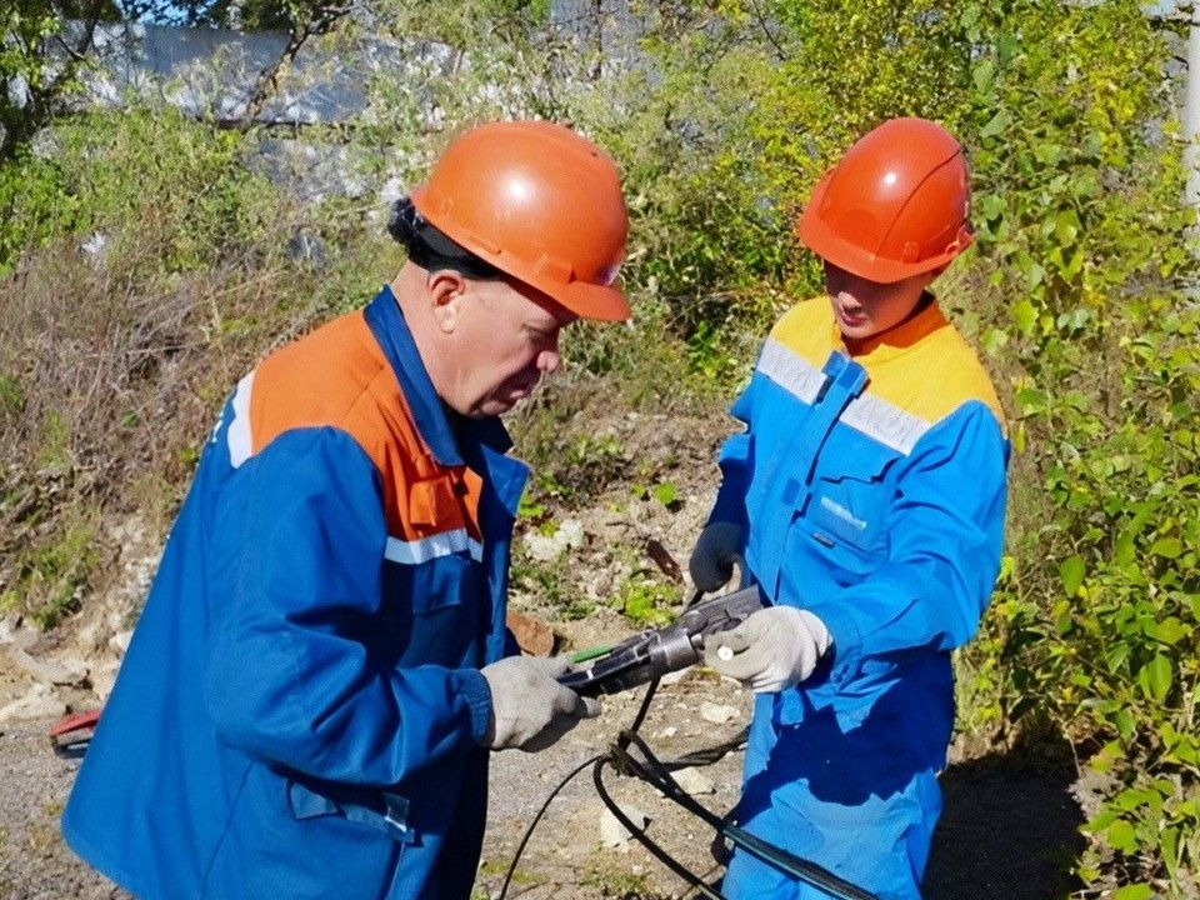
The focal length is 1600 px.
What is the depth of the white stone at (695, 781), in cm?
517.2
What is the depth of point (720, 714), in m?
5.918
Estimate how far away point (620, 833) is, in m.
4.703
